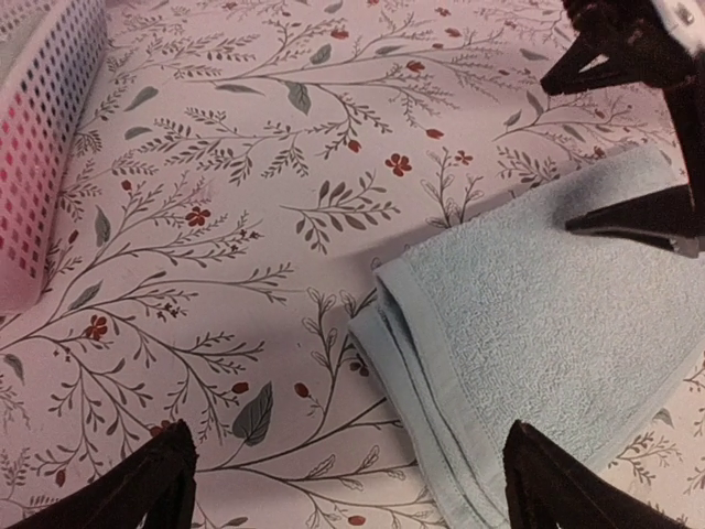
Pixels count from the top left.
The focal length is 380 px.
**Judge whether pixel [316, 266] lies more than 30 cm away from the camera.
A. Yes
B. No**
B. No

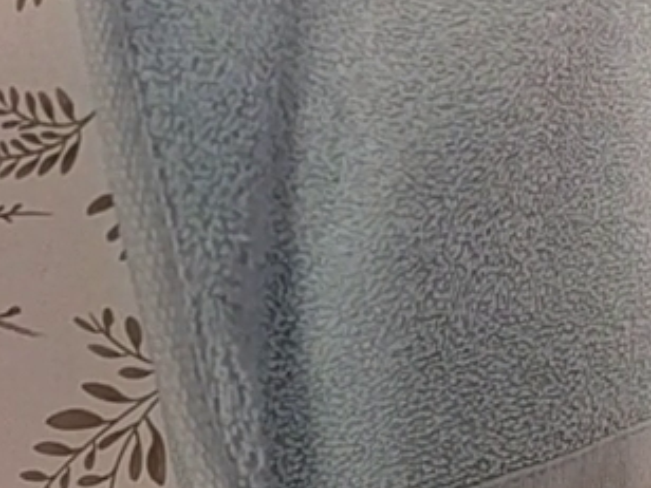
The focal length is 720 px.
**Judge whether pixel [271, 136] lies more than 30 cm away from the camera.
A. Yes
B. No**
B. No

